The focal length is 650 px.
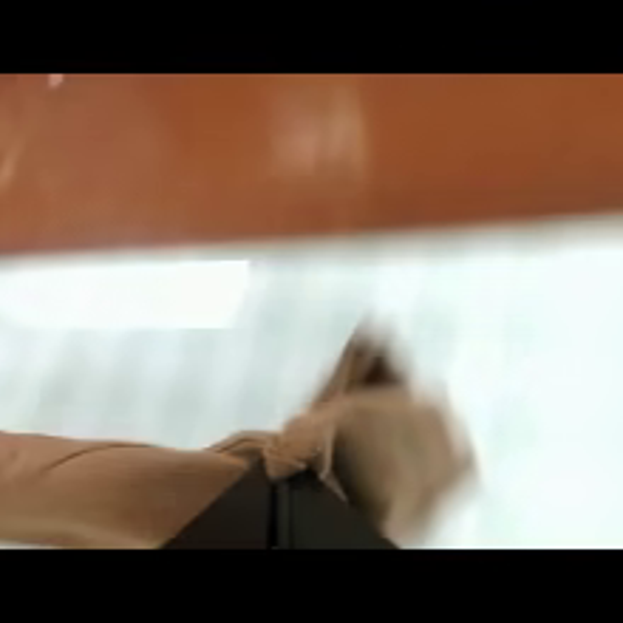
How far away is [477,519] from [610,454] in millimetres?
107

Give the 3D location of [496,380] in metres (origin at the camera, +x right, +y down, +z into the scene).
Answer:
(0.149, 0.056, 0.530)

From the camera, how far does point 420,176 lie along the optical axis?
23.48 inches

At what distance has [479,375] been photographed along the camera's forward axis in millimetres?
536

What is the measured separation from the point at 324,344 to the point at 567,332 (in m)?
0.200

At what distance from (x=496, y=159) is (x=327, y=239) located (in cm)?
16.9

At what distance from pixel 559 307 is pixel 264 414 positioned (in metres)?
0.260

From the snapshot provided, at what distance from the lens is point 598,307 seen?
53.1 centimetres

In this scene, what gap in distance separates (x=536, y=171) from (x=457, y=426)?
233mm

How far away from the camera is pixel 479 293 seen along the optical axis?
0.565 meters

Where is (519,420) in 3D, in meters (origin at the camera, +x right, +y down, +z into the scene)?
(0.161, 0.085, 0.512)

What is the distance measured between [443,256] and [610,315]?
143 mm

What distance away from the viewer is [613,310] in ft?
1.728

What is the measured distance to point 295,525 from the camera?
0.149 m

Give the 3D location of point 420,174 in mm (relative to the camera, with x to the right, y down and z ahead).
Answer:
(97, -122, 595)

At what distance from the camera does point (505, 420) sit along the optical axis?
0.514 m

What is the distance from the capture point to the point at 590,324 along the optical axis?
52.7cm

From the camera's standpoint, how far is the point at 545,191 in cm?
59.0
